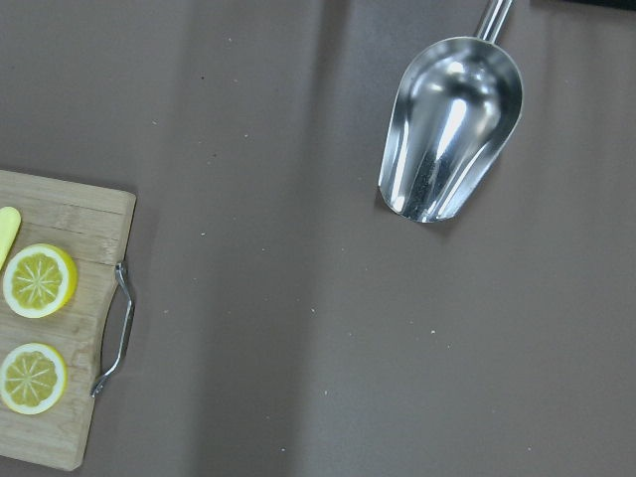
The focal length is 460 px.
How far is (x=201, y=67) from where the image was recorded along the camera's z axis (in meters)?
0.42

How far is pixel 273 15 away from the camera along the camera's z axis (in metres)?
0.42

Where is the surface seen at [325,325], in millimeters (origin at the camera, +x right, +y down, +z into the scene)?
(5, 76, 393)

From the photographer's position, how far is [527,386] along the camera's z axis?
1.240 feet

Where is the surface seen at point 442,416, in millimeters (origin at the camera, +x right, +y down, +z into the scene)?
(102, 149, 380)

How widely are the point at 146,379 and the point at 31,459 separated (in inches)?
4.51

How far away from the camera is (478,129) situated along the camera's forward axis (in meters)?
0.37

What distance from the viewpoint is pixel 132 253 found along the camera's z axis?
0.41 meters

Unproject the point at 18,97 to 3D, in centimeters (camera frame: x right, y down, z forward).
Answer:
(-28.1, -13.0, 42.8)

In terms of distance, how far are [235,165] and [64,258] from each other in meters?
0.16

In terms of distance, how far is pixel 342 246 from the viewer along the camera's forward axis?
39.7 centimetres

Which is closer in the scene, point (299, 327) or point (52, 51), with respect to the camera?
point (299, 327)

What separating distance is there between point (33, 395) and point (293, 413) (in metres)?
0.22

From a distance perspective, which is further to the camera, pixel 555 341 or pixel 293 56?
pixel 293 56

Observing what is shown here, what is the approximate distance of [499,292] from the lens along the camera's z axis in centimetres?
38.6

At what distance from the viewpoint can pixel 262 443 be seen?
1.272 ft

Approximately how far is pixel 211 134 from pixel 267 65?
81 millimetres

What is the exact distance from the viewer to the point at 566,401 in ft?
1.23

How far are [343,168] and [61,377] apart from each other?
0.968ft

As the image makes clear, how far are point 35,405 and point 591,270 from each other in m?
0.47
